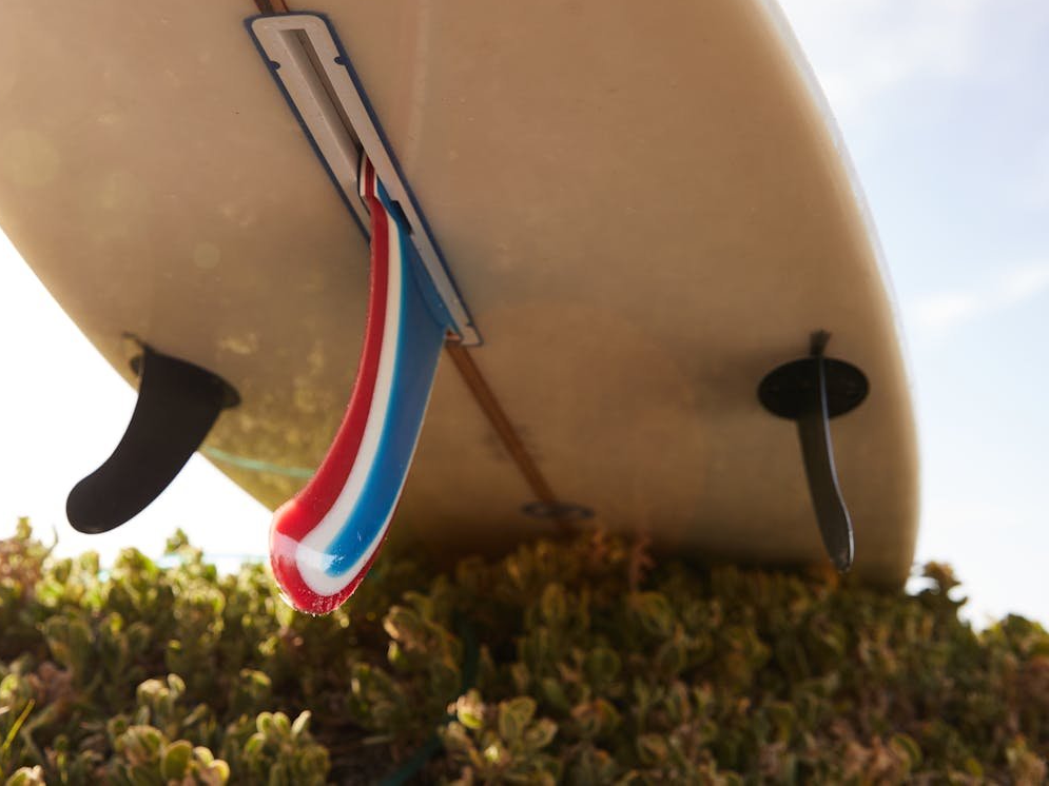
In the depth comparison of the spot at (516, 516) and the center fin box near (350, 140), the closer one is the center fin box near (350, 140).
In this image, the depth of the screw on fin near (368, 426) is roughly 26.9 in.
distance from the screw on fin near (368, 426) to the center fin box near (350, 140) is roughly 6.0 in
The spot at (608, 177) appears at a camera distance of 28.7 in.
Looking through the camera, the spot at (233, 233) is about 31.3 in away.
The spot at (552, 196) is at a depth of 29.3 in.
